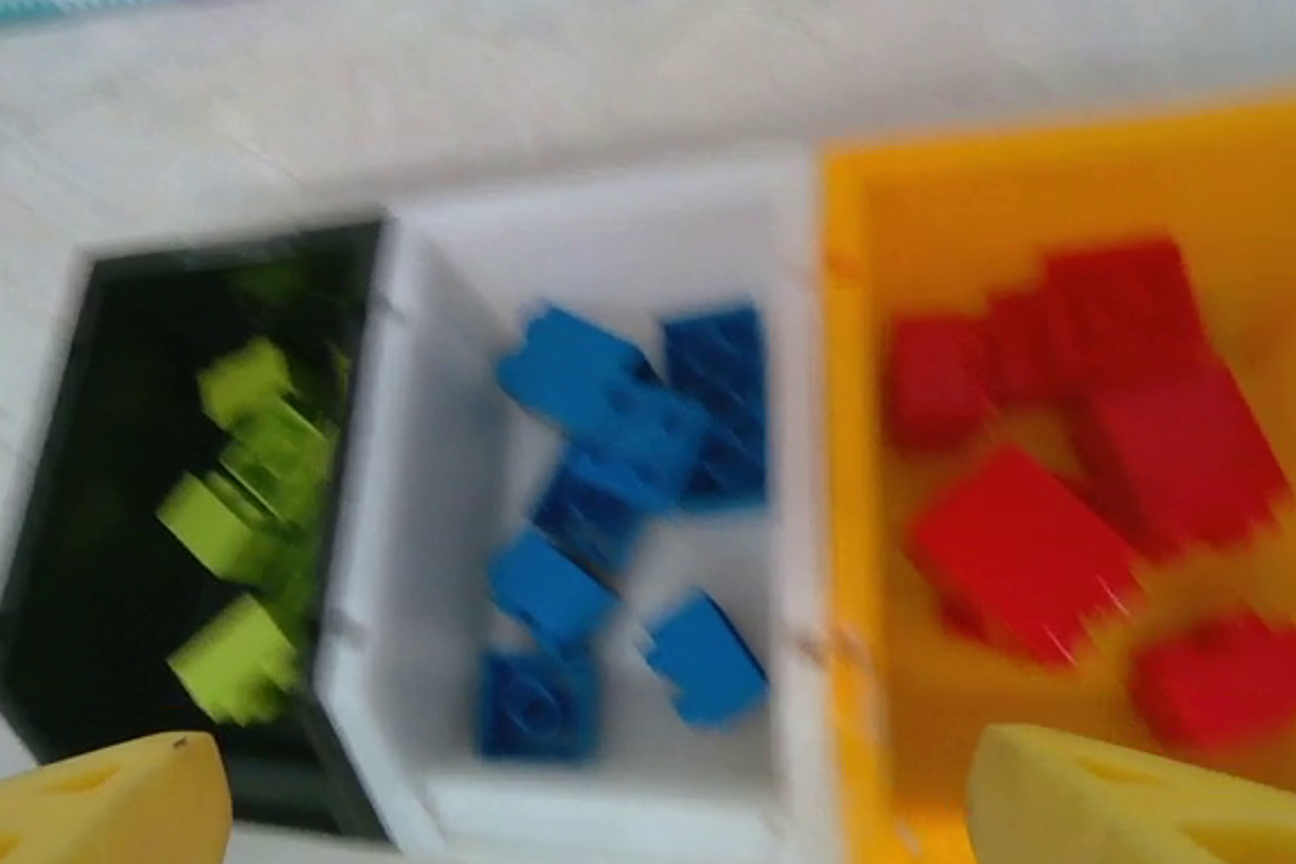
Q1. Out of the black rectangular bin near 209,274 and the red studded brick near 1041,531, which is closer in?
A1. the red studded brick

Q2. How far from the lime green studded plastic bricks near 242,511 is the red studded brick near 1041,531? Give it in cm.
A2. 25 centimeters

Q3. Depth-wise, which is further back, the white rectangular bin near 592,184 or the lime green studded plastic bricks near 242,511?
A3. the lime green studded plastic bricks

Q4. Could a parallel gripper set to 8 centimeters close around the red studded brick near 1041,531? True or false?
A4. true

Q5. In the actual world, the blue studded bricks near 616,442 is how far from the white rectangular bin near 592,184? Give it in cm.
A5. 7 centimeters

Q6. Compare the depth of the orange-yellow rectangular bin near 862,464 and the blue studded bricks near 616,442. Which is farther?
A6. the blue studded bricks

